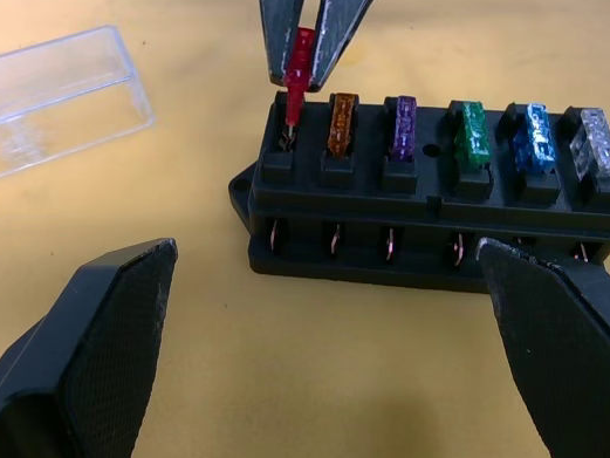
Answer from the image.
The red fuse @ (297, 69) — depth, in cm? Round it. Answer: 11 centimeters, roughly.
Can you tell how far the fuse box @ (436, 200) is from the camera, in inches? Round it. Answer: It's about 5 inches away.
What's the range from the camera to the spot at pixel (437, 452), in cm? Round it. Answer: Somewhere near 11 centimeters.
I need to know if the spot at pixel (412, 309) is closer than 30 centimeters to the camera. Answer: Yes
